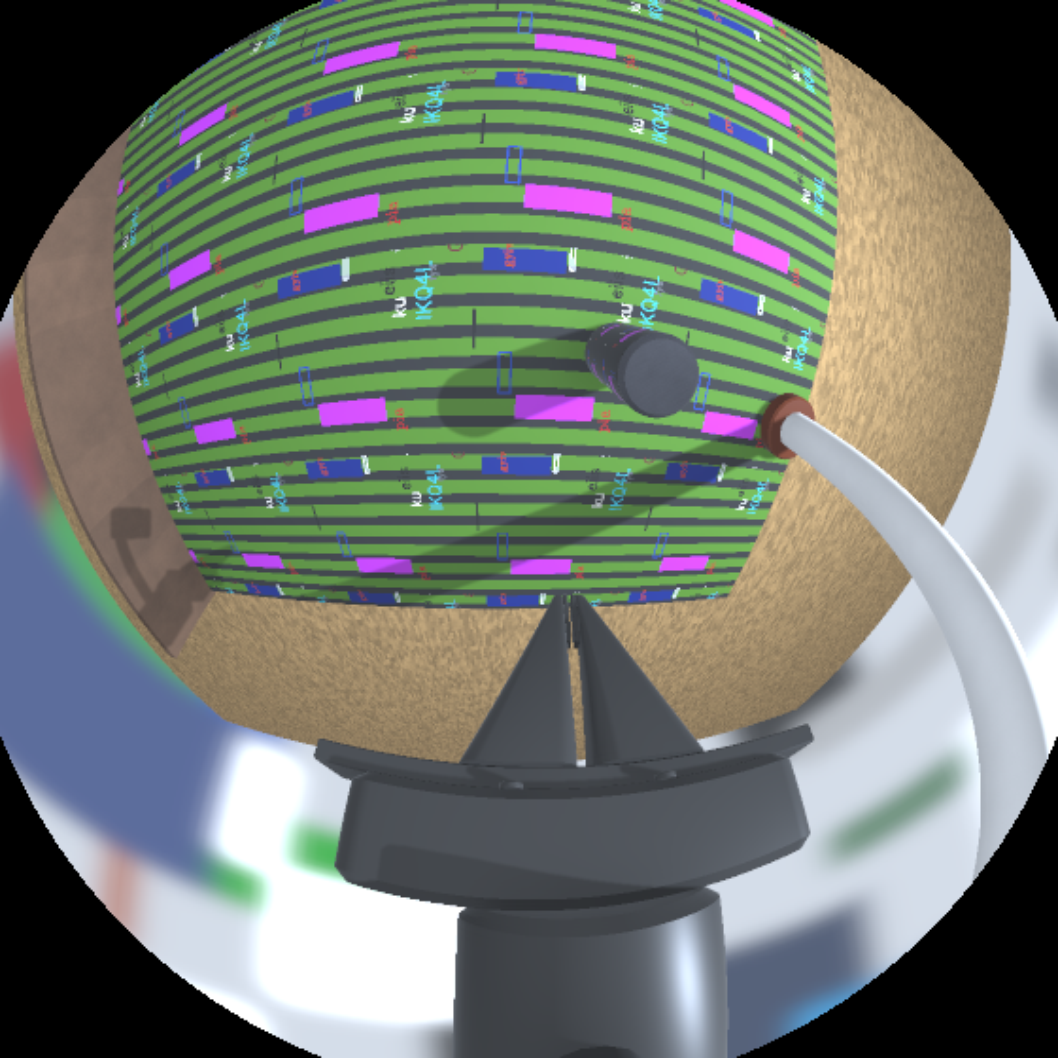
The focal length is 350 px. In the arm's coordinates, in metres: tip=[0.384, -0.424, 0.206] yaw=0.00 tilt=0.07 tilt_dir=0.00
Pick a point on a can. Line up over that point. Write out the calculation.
Can: pixel (643, 367)
Where the gripper would land: (526, 393)
Gap right in the picture ≈ 0.075 m
Gap up in the picture ≈ 0.054 m
Picture right, in the arm's axes = (cos(yaw), sin(yaw)) = (cos(0.00), sin(0.00)) = (1.000, 0.000)
Picture up, in the arm's axes = (-sin(yaw), cos(yaw)) = (0.000, 1.000)
Move = gap right × picture right + gap up × picture up = 0.075 × (1.000, 0.000) + 0.054 × (0.000, 1.000) = (0.075, 0.054) m
Target = tip + move = (0.384, -0.424) + (0.075, 0.054) = (0.459, -0.370) m
Length of the move = √(0.075² + 0.054²) = 0.092 m
Lined up to begin with (within 0.02 m)? 0.092 ≥ 0.02, so no
